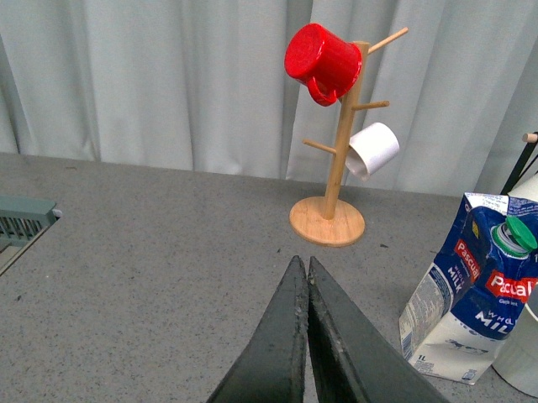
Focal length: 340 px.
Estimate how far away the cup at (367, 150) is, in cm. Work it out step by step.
True size ≈ 8.8 cm
Edge pixels: (348, 167), (391, 131)
Apparent size = √((391 - 348)² + (167 - 131)²) = 56 px
Distance = focal length · true size / apparent size = 340 · 8.8 / 56 = 53.4 cm
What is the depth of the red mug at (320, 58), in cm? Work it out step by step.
True size ≈ 9.3 cm
Edge pixels: (296, 34), (350, 88)
Apparent size = √((350 - 296)² + (88 - 34)²) = 76 px
Distance = focal length · true size / apparent size = 340 · 9.3 / 76 = 41.6 cm
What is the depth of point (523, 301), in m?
0.265
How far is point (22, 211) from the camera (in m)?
0.557
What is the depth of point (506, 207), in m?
0.293
